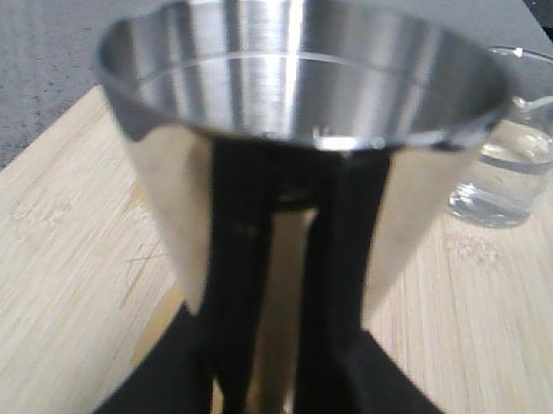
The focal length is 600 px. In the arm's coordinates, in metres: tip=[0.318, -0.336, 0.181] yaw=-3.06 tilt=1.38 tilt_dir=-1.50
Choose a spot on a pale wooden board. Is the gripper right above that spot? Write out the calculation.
Pale wooden board: pixel (16, 318)
Spot straight below the gripper: (265, 338)
Error right in the picture ≈ -0.069 m
Error up in the picture ≈ 0.048 m
Picture right, in the arm's axes = (cos(yaw), sin(yaw)) = (cos(-3.06), sin(-3.06)) = (-0.997, -0.082)
Picture up, in the arm's axes = (-sin(yaw), cos(yaw)) = (0.082, -0.997)
Move = error right × picture right + error up × picture up = -0.069 × (-0.997, -0.082) + 0.048 × (0.082, -0.997) = (0.073, -0.042) m
New position = tip + move = (0.318, -0.336) + (0.073, -0.042) = (0.391, -0.378) m
Length of the move = √(0.073² + (-0.042)²) = 0.084 m
Lined up (within 0.02 m)? 0.084 ≥ 0.02, so no
